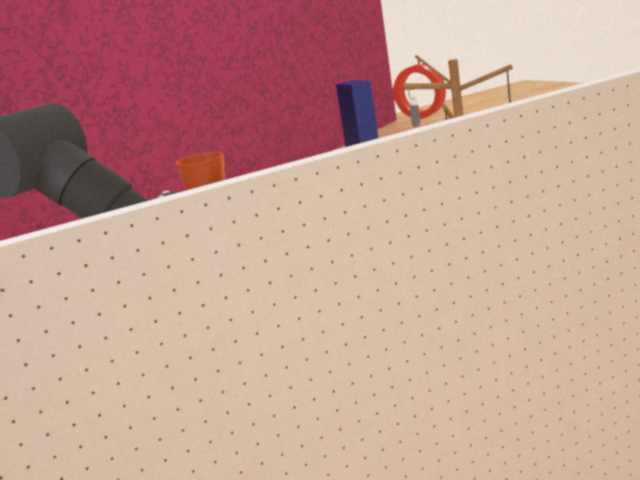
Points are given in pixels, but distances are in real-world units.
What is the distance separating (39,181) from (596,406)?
81.8 cm

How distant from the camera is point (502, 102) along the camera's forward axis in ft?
21.006

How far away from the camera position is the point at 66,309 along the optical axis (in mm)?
751

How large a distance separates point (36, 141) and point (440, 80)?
2.729 feet

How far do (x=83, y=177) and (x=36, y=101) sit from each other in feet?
10.070

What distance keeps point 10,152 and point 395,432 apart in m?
0.559

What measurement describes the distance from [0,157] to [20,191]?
0.043 m

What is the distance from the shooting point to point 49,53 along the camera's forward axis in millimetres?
3741

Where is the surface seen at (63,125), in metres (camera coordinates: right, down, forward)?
(-0.298, -0.133, 0.908)

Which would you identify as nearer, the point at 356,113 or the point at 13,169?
the point at 13,169

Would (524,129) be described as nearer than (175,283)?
No

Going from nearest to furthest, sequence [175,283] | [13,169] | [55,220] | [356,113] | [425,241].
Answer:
[175,283] < [13,169] < [425,241] < [55,220] < [356,113]

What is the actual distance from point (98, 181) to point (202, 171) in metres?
0.463

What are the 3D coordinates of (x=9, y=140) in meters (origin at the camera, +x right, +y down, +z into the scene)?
(-0.338, -0.108, 0.851)

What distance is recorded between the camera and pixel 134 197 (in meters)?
0.897

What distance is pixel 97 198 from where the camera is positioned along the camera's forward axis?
2.890 feet

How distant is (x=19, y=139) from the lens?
860 millimetres

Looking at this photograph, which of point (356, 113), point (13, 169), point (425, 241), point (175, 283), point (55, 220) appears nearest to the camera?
point (175, 283)

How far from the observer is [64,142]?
2.959ft

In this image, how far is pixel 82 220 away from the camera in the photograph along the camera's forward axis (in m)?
0.754

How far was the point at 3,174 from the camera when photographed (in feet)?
2.882

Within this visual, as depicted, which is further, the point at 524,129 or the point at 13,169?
the point at 524,129

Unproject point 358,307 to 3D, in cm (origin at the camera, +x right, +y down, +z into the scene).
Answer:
(4.5, 7.8, 90.4)
